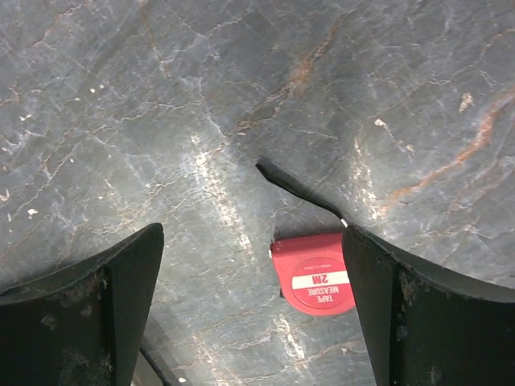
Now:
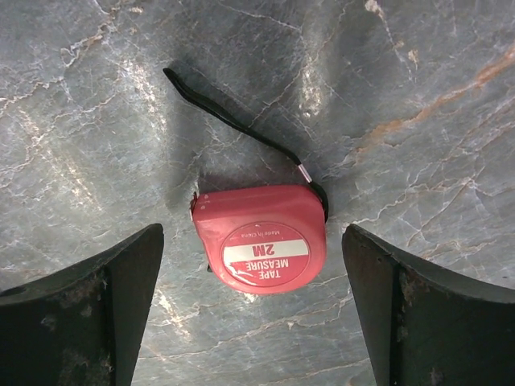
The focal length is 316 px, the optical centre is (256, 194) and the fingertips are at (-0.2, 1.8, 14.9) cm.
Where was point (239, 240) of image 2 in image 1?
[302, 271]
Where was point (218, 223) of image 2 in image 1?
[288, 259]
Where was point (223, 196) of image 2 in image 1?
[291, 241]
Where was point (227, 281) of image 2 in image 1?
[294, 304]
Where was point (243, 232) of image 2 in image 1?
[305, 266]
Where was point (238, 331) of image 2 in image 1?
[301, 356]
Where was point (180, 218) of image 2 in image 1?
[260, 258]
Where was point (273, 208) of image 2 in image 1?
[325, 248]
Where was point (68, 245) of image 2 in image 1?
[181, 279]
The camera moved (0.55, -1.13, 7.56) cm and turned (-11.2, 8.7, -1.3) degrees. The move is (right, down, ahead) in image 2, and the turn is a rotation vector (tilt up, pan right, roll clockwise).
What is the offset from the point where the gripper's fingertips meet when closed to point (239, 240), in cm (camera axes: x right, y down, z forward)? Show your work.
Match in image 1: (302, 271)
Lens distortion: small
Without the rotation = (302, 271) rotated by (11.2, -8.7, 1.3) degrees = (252, 208)
Shift in y = 208 − 240 = -32 px
Pixels from centre = 208 − 194 = 14 px
Depth = (focal length × move down − pixels from centre × move ahead) ÷ shift = (316 × (-1.13) − 14 × 7.56) ÷ (-32) = (-357.08 − 105.84) ÷ (-32) = -462.92 ÷ (-32) = 14.5 cm
Right of the camera = (x − centre x) × depth ÷ focal length = (239 − 256) × 14.5 ÷ 316 = -0.8 cm
Down from the camera = (y − centre y) × depth ÷ focal length = (240 − 194) × 14.5 ÷ 316 = 2.1 cm
From the fingertips = (right, down, depth) − fingertips = (-0.8, 2.1, 14.5) − (-0.2, 1.8, 14.9) = (-0.6, 0.3, -0.4) cm
Between the fingers? yes
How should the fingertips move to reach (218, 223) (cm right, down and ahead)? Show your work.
Match in image 1: (288, 259)
Lens distortion: small
Without the rotation = (288, 259) rotated by (11.2, -8.7, 1.3) degrees = (239, 196)
Shift in y = 196 − 223 = -27 px
Pixels from centre = 196 − 194 = 2 px
Depth = (focal length × move down − pixels from centre × move ahead) ÷ shift = (316 × (-1.13) − 2 × 7.56) ÷ (-27) = (-357.08 − 15.12) ÷ (-27) = -372.2 ÷ (-27) = 13.8 cm
Right of the camera = (x − centre x) × depth ÷ focal length = (218 − 256) × 13.8 ÷ 316 = -1.7 cm
Down from the camera = (y − centre y) × depth ÷ focal length = (223 − 194) × 13.8 ÷ 316 = 1.3 cm
From the fingertips = (right, down, depth) − fingertips = (-1.7, 1.3, 13.8) − (-0.2, 1.8, 14.9) = (-1.5, -0.5, -1.1) cm
Between the fingers? maybe
